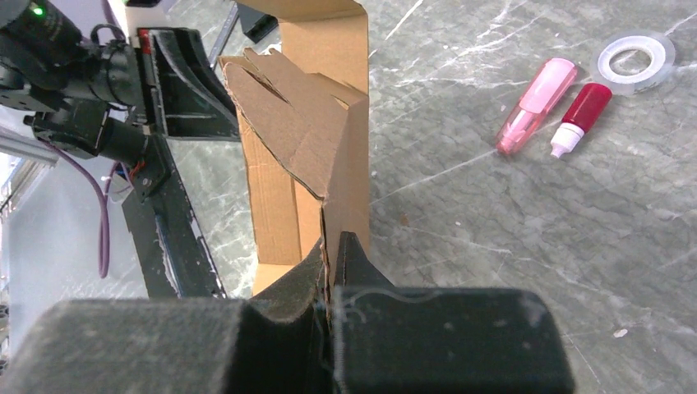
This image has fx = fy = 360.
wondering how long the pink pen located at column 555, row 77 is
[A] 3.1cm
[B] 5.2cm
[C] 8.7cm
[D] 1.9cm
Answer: [C] 8.7cm
